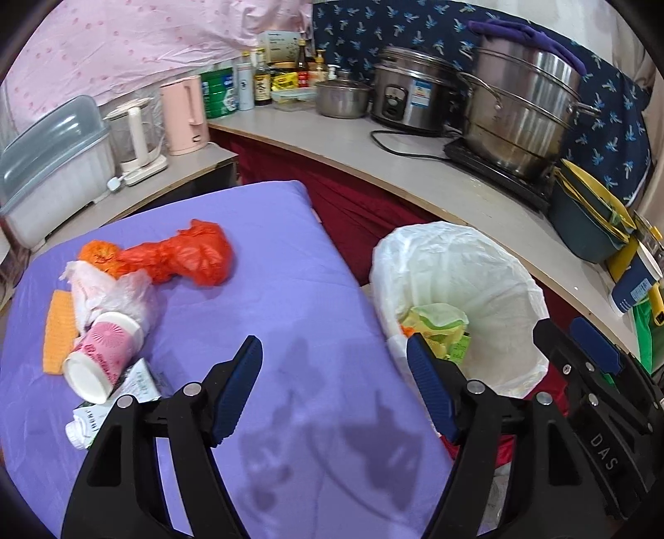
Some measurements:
The point at <374, 388> has a depth from the camera of 22.1cm.
Measured point to point, the point at <318, 263> and the point at <172, 94> are 66.9cm apart.
Straight-line distance, the point at <374, 149> to the point at <466, 161>: 20.7cm.
Between the point at <207, 127> and the point at <172, 94>, the one that comes first in depth is the point at <172, 94>.
From where the picture was taken, the point at <318, 263> is about 32.2cm away.
The camera sees the point at <374, 149> at a depth of 51.8cm.
Relative to the camera, the point at <466, 161> sits at a depth of 47.1cm.
Measured from the camera, the point at <263, 281> is 29.5cm away.
